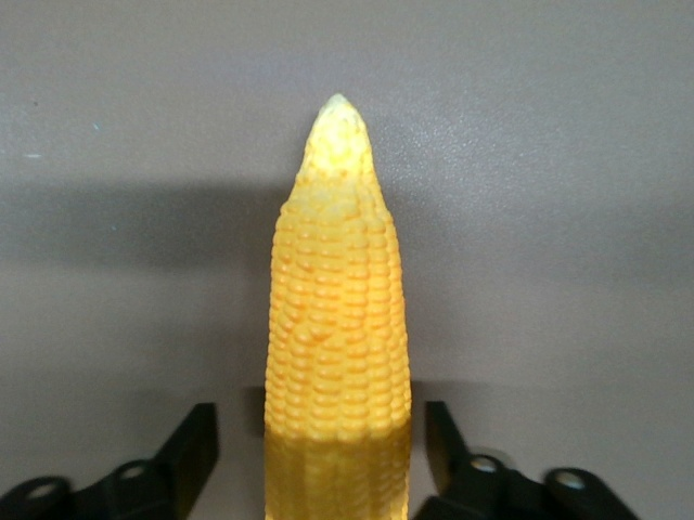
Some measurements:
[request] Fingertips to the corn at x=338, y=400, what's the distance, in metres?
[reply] 0.050 metres away.
